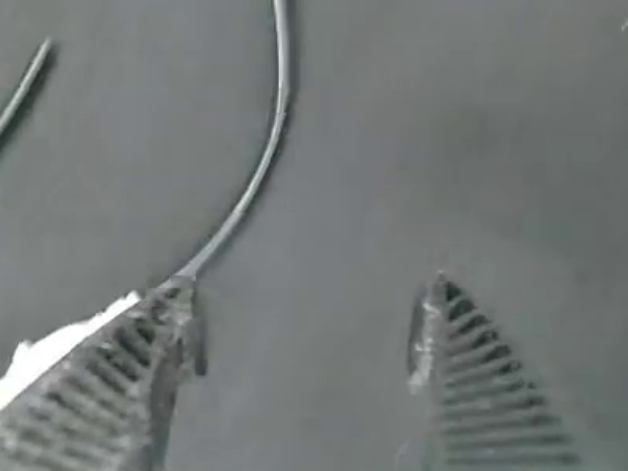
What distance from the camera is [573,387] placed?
8.92 inches

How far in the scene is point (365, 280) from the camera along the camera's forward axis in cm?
21.1

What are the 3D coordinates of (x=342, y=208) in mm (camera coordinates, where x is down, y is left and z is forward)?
(-8, -8, 207)

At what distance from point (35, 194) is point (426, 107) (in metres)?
0.11

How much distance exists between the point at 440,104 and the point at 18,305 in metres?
0.13

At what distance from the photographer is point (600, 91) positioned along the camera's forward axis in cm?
21.3

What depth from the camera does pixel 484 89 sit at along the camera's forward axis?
8.16 inches

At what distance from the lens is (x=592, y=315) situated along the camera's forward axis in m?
0.22

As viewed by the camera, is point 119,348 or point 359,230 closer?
point 119,348

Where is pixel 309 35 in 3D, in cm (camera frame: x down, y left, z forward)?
(-5.6, 0.1, 19.7)

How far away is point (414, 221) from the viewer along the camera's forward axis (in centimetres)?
21.0

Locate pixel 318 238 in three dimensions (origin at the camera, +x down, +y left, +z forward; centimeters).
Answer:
(0.1, -0.1, 20.7)

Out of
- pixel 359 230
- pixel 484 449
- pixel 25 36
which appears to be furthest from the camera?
pixel 359 230

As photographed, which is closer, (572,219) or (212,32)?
(212,32)

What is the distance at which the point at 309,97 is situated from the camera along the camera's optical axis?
20.0 cm

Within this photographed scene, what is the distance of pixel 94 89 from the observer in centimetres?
19.1

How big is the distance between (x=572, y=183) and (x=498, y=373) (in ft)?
0.42

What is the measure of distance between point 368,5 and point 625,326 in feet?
0.41

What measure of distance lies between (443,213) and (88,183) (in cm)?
10.3

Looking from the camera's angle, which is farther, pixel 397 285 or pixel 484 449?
pixel 397 285

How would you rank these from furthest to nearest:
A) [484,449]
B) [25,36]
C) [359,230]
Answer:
[359,230]
[25,36]
[484,449]

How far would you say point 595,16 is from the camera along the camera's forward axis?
20.9 cm

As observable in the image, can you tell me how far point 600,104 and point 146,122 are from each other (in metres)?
0.13
